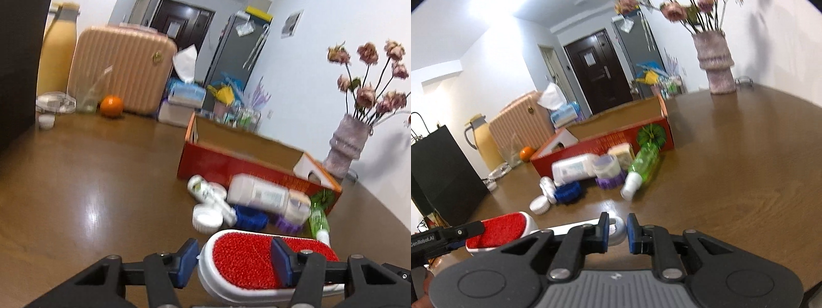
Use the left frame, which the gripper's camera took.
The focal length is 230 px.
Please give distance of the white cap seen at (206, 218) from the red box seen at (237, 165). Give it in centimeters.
Around 12.4 centimeters.
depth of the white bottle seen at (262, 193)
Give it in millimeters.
Approximately 345 millimeters.
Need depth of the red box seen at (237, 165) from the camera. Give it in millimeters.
Roughly 386 millimeters from the viewpoint.
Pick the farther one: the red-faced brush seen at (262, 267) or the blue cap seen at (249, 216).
The blue cap.
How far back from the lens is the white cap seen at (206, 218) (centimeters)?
Depth: 29.7 centimeters.
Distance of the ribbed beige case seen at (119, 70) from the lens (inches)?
That's 20.3 inches.
